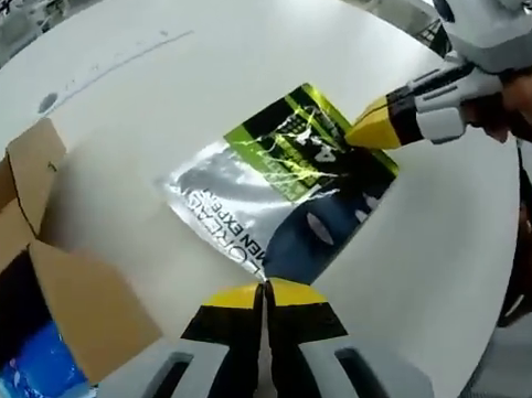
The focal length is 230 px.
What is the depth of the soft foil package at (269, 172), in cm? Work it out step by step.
Actual size ≈ 12.0 cm
Endpoints: (227, 133), (344, 244)
Size in the image = √((344 − 227)² + (244 − 133)²) = 161 px
Depth = focal length × actual size ÷ size in the image = 230 × 12.0 ÷ 161 = 17.1 cm
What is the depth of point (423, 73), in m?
0.298
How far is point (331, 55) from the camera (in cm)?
28.2
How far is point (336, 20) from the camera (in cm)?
36.3
